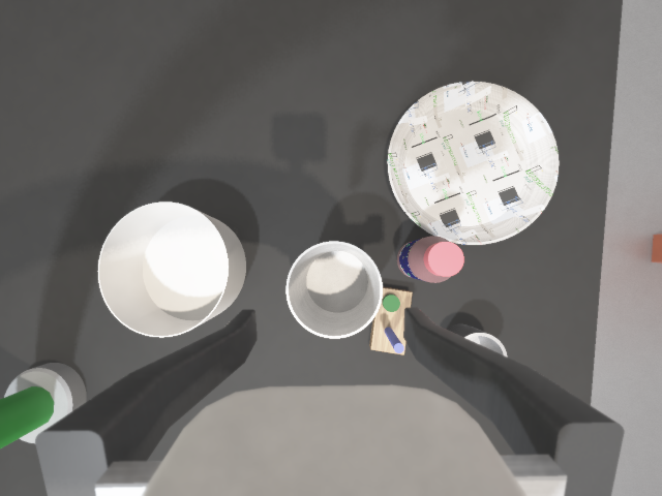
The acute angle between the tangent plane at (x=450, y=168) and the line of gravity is 90 deg.
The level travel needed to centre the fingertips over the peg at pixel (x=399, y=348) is 7.4cm.
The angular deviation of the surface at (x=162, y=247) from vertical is 90 deg.
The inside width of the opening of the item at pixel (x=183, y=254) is 14.0cm.
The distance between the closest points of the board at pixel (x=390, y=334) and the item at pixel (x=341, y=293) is 0.9cm.
